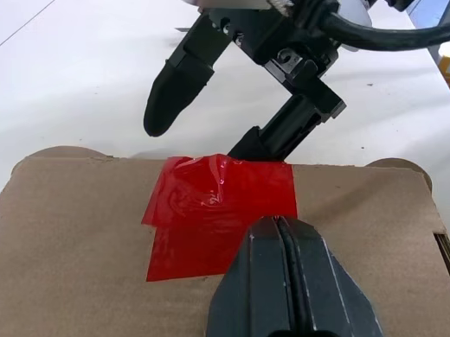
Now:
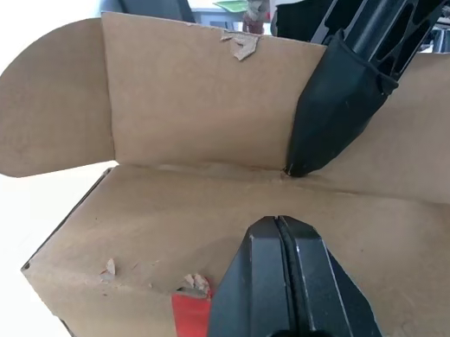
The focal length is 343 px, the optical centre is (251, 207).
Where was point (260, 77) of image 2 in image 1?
out of view
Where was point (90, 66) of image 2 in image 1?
out of view
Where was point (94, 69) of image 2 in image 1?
out of view
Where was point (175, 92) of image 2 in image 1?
out of view
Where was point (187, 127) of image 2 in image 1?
out of view
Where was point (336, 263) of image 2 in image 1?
on the gripper
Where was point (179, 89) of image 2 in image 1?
out of view
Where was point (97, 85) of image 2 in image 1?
out of view
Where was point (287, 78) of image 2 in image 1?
out of view
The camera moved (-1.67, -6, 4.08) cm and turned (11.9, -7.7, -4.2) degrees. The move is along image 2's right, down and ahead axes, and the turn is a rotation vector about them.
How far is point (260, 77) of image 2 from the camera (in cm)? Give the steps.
Match in image 1: out of view, so can't triangulate
Depth ≈ 12.1 cm
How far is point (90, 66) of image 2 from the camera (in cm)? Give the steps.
Match in image 1: out of view, so can't triangulate
Depth ≈ 12.0 cm
